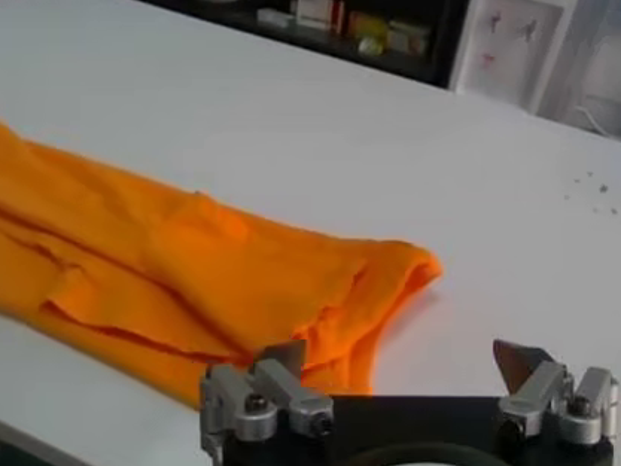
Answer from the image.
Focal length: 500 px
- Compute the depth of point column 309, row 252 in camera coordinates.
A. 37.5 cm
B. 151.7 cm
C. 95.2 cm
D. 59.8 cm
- A
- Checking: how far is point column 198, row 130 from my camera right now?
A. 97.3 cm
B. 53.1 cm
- B
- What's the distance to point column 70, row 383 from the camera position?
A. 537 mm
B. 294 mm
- B
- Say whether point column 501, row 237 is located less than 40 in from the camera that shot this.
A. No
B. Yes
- B
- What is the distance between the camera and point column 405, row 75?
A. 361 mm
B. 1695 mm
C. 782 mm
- B
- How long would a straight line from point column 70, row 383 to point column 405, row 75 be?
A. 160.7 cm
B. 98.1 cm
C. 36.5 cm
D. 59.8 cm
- A
